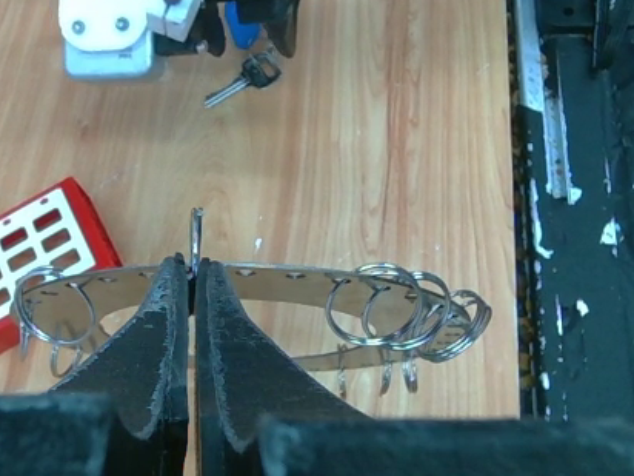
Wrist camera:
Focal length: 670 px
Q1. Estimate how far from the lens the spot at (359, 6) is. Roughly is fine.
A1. 44 centimetres.

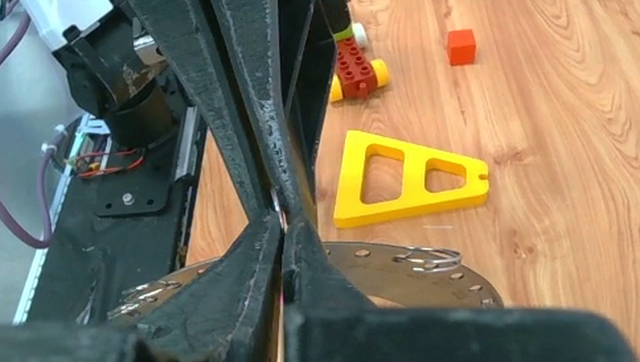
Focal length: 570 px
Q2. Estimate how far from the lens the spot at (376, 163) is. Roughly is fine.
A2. 51 centimetres.

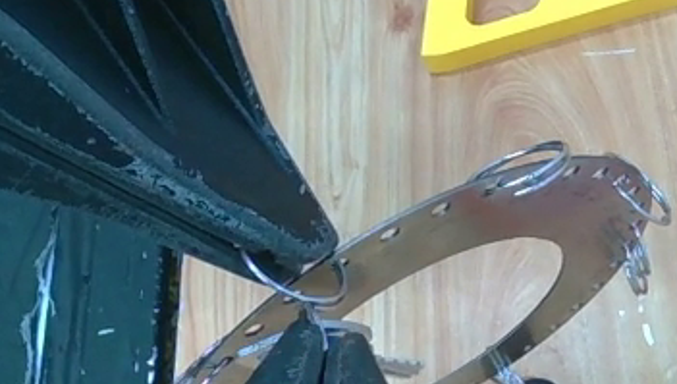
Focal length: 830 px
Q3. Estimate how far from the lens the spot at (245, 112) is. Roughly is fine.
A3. 16 centimetres.

